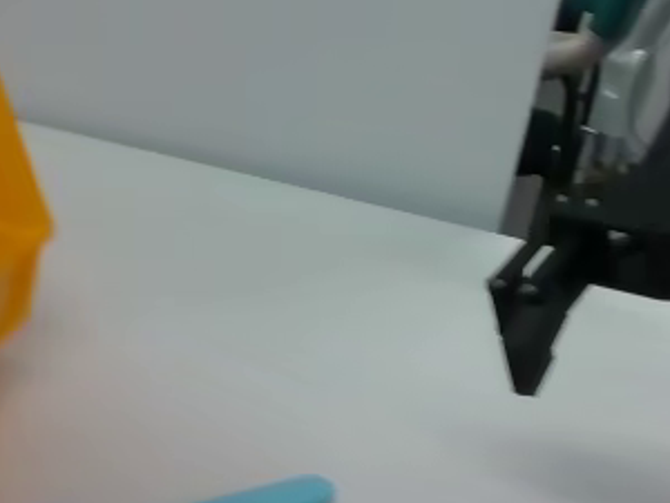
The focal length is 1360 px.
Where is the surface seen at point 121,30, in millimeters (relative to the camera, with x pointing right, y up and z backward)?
(-132, 137, -832)

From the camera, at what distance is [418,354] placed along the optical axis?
2.070 feet

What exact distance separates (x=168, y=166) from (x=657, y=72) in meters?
1.343

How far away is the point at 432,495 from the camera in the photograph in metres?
0.513

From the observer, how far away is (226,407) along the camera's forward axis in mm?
544

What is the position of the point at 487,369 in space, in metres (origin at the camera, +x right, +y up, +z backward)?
(0.070, -0.054, -0.631)

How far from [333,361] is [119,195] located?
0.207 meters

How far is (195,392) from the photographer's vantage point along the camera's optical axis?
55.1 centimetres

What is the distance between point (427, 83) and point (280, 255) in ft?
0.568

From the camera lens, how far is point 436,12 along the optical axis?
0.806 meters

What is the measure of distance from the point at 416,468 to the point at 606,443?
9.8 cm

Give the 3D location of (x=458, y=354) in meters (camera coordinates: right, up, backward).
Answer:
(0.058, -0.048, -0.640)

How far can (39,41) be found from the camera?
33.09 inches

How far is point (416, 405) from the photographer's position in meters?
0.581

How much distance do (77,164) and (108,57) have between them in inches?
3.42

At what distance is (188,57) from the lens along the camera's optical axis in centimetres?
83.2

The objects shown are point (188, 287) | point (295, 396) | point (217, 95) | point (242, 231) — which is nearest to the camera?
point (295, 396)

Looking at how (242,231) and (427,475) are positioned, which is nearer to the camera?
(427,475)

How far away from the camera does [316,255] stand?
0.723 m

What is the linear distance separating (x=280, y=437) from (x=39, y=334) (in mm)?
117

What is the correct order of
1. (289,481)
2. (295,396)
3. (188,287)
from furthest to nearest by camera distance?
(188,287) → (295,396) → (289,481)

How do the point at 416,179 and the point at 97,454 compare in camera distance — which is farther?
the point at 416,179

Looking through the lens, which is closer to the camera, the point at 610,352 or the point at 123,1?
the point at 610,352
